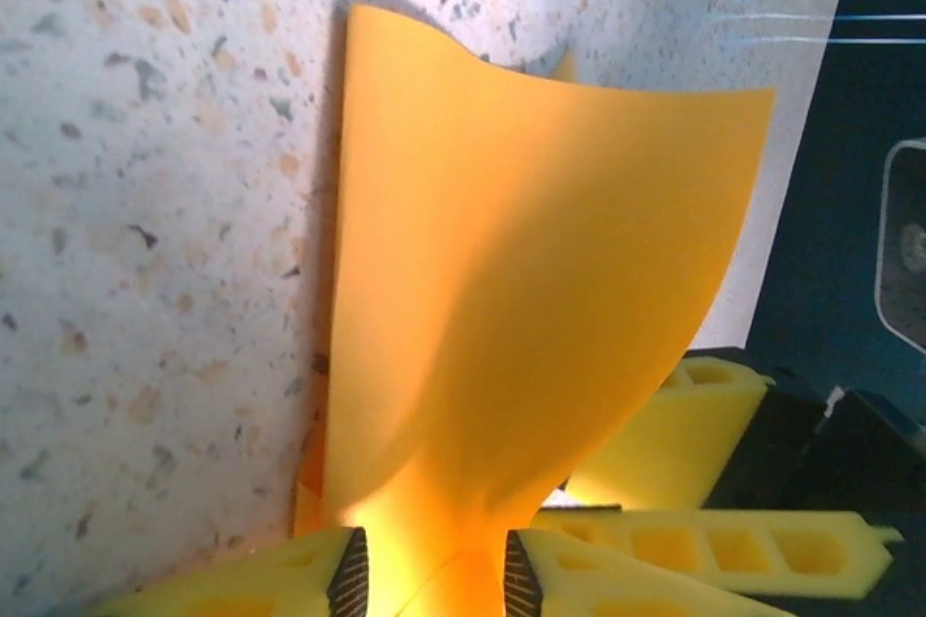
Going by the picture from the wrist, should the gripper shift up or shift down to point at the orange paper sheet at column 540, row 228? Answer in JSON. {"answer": "up"}
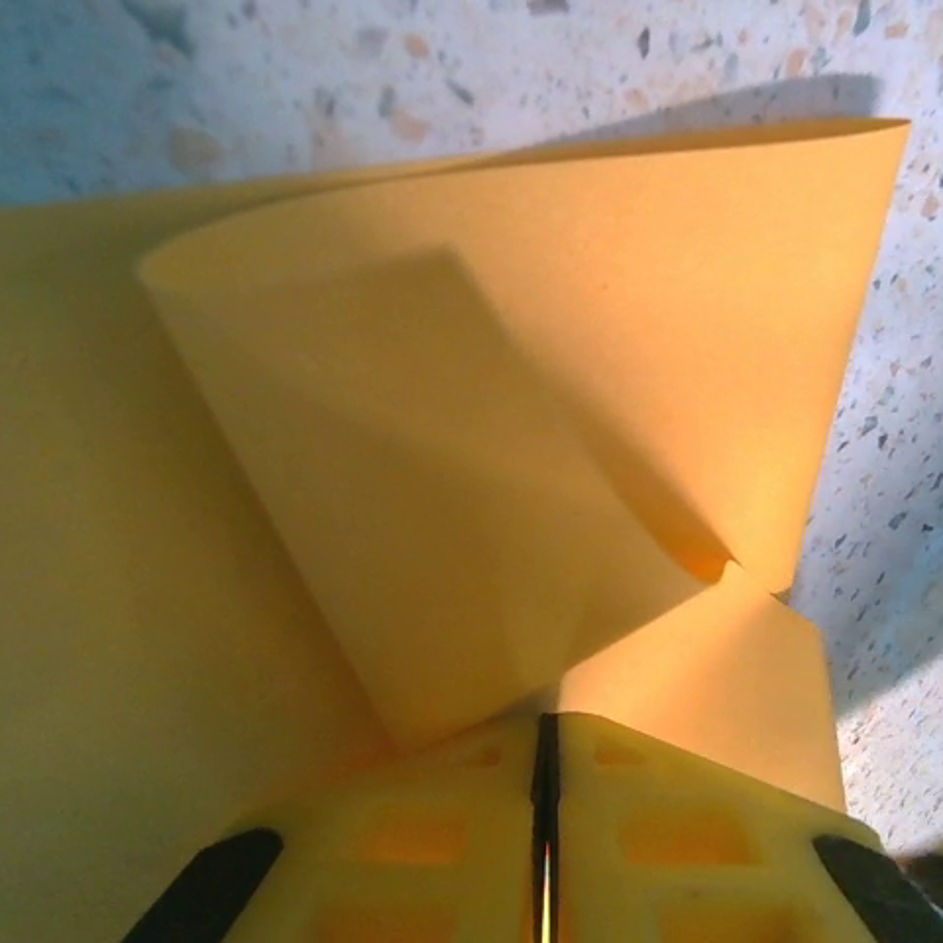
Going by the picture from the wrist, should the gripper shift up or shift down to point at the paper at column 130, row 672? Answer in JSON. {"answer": "up"}
